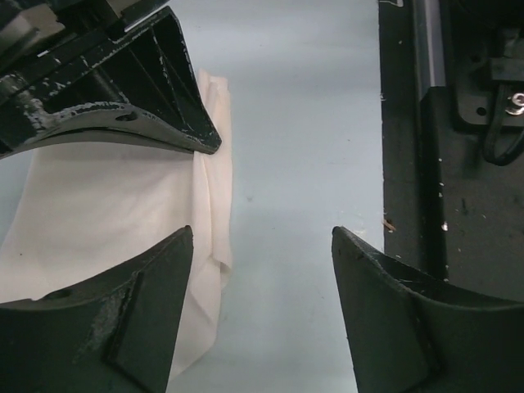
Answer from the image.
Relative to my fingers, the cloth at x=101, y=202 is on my left.
